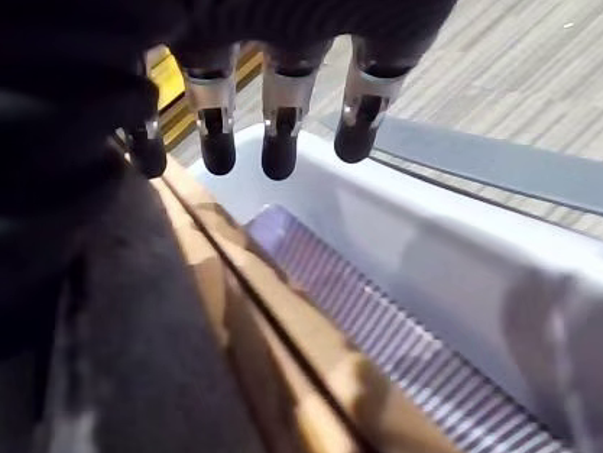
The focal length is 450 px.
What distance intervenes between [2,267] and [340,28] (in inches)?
3.42

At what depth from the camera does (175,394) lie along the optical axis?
9.4cm

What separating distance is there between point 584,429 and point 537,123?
24.39 inches

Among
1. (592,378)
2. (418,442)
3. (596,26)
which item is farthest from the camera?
(596,26)

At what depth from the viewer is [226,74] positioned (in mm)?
136

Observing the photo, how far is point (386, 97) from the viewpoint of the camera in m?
0.14

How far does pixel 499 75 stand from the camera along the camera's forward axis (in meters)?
0.87

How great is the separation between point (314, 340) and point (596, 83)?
0.80m

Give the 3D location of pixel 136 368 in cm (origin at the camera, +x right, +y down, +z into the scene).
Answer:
(-3.4, 3.0, 9.2)

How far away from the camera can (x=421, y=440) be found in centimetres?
7.6

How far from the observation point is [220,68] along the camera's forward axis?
5.10 inches

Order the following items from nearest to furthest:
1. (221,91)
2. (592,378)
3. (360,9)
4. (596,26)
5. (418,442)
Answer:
(418,442), (360,9), (221,91), (592,378), (596,26)

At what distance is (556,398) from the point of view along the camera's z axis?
239 mm

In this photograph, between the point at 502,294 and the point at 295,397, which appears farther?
the point at 502,294

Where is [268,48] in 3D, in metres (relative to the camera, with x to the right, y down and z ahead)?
(-0.009, -0.049, 0.127)

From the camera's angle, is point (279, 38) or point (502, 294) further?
point (502, 294)

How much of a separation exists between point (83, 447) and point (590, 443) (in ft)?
0.77

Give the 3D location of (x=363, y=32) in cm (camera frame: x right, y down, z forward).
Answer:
(1.4, -4.4, 10.9)

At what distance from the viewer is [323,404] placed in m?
0.08

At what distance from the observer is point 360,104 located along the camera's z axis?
148 mm

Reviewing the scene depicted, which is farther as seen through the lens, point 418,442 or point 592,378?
point 592,378

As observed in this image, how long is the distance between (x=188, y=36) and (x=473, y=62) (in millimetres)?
929
